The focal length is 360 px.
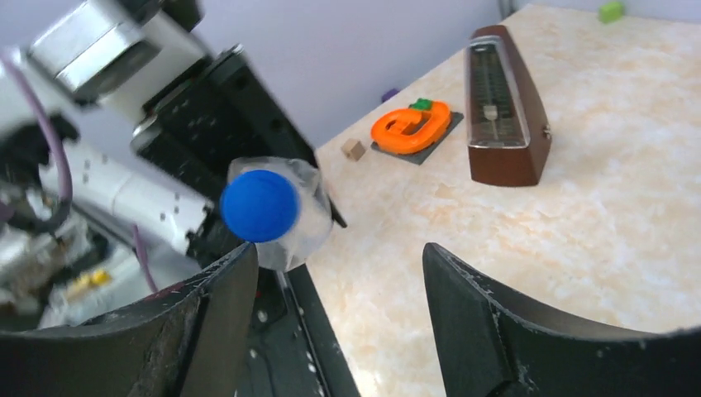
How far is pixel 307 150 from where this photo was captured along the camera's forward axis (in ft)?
0.881

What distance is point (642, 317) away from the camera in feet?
1.087

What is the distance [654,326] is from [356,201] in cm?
41.2

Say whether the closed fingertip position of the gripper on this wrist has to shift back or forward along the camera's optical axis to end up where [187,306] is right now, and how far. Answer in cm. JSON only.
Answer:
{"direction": "back", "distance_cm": 6.6}

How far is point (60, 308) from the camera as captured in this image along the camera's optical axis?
0.814 metres

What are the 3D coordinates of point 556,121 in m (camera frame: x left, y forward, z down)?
(-0.311, 0.535, -0.120)

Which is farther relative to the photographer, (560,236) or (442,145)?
(442,145)

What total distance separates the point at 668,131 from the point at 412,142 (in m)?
0.337

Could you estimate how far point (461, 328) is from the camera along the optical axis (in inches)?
3.98

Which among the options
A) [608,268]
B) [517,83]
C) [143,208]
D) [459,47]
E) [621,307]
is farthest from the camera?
[459,47]

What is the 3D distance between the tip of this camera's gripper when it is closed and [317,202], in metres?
0.074

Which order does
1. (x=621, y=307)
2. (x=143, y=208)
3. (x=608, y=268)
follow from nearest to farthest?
(x=621, y=307), (x=608, y=268), (x=143, y=208)

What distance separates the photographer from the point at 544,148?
0.484 m

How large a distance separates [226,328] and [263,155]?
0.500 feet

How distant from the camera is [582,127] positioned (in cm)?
50.6

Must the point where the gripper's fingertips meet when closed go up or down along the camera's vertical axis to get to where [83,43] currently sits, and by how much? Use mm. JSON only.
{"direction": "up", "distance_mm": 87}

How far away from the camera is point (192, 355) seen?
0.083m

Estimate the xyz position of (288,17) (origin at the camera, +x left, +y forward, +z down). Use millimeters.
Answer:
(122, 689, -355)

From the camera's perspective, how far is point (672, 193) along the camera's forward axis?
1.285 feet

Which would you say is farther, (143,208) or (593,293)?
(143,208)

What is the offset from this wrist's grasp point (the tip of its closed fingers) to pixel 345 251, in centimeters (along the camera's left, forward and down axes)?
(0.3, 40.7, 5.7)

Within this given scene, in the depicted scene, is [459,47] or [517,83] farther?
[459,47]

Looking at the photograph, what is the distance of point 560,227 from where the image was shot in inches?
16.73

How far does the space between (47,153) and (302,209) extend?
0.413 m

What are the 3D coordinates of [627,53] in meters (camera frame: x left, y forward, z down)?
(-0.441, 0.563, -0.235)

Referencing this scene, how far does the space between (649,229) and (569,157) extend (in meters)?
0.140
